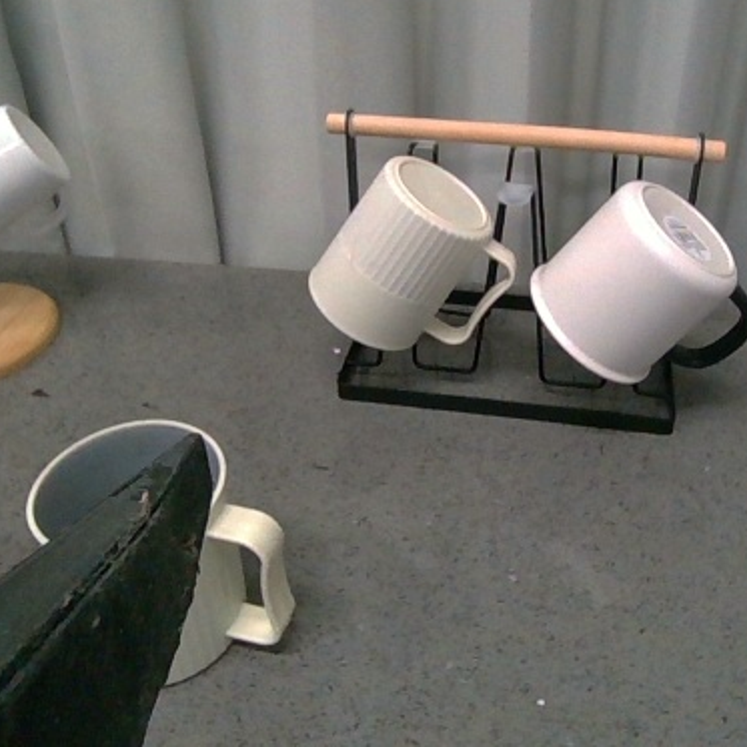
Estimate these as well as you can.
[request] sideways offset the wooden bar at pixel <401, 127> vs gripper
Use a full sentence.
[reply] I need to move sideways to line up with the wooden bar at pixel <401, 127>, and the move is 4.5 centimetres left.
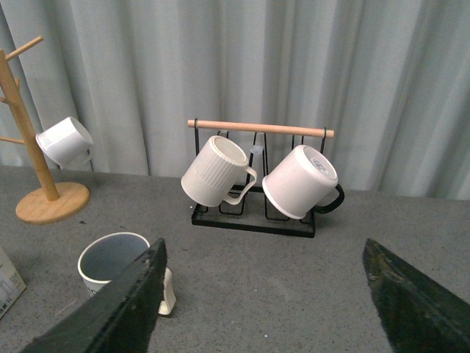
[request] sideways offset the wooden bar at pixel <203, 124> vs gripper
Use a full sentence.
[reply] I need to move sideways to line up with the wooden bar at pixel <203, 124>, and the move is 6.6 centimetres left.
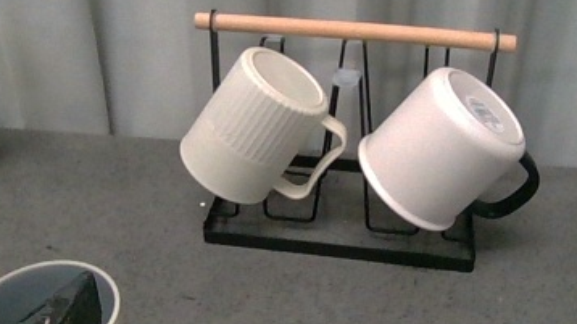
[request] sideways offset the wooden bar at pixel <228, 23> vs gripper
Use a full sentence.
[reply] I need to move sideways to line up with the wooden bar at pixel <228, 23>, and the move is 6.6 centimetres left.
